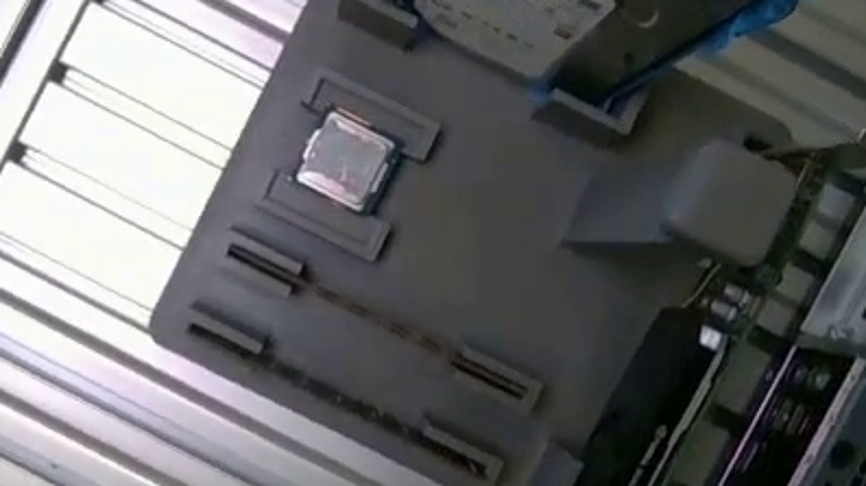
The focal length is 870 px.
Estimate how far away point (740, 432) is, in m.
0.38
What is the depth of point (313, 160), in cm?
35.8
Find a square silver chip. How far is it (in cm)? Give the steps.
Location: (350, 162)
Endpoints: (308, 141), (386, 180)
Size in pixels = √((386 − 308)² + (180 − 141)²) = 87 px
Physical size ≈ 3.6 cm
Depth = focal length × physical size ÷ size in pixels = 870 × 3.6 ÷ 87 = 36.0 cm
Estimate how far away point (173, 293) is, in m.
0.37
